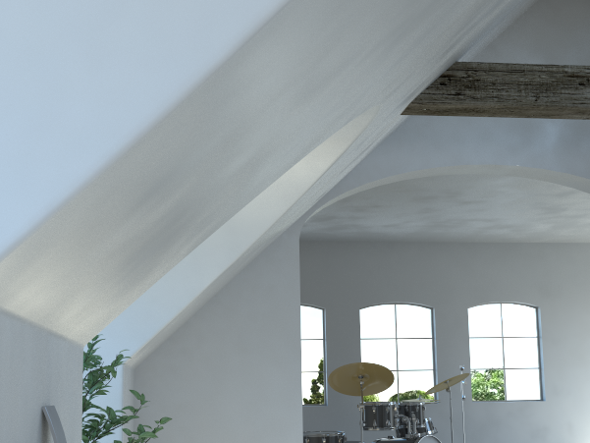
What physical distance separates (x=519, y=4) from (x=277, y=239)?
1985mm

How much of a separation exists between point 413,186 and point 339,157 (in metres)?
4.15

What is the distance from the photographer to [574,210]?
360 inches

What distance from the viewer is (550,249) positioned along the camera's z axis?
36.8ft

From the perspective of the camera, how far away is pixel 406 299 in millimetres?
10836

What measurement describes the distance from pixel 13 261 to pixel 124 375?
3.19 meters

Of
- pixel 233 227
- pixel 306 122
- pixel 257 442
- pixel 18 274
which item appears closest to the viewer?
pixel 18 274

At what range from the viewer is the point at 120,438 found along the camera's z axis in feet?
13.1

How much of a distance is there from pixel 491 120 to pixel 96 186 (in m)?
5.09

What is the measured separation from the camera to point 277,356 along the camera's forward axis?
534 cm

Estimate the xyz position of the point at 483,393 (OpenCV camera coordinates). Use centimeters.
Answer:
(237, 216, 1085)

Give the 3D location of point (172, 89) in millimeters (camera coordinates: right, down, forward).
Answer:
(-141, -150, 1005)

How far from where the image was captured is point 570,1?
19.9 ft

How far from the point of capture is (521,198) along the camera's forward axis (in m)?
8.50

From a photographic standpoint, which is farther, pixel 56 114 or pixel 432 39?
pixel 432 39

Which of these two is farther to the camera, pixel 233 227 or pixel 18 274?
pixel 233 227

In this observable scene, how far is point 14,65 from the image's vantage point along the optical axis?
3.21 ft

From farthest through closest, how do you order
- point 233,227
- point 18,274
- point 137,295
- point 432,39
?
point 233,227 > point 432,39 > point 137,295 > point 18,274

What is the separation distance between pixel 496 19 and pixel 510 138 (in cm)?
176

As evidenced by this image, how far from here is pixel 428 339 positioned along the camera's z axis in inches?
428

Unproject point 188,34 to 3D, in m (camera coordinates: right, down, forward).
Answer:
(-0.12, -0.21, 1.00)

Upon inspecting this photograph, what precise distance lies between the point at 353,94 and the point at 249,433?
3.41 meters

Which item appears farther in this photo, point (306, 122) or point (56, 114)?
point (306, 122)
